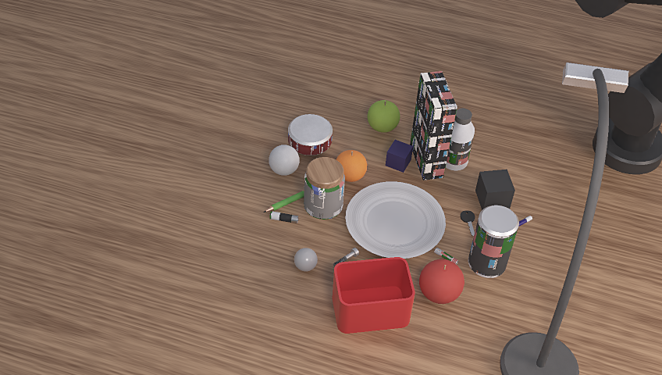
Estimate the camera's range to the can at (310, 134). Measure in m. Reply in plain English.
The camera depth at the can at (310, 134) is 1.71 m.
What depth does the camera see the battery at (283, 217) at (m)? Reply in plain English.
The battery at (283, 217) is at a depth of 1.60 m.
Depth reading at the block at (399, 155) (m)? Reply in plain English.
From the viewpoint of this photo, the block at (399, 155) is 1.68 m away.
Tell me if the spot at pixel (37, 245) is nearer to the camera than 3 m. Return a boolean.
True
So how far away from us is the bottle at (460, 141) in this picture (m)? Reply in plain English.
From the lens, the bottle at (460, 141) is about 1.65 m away.
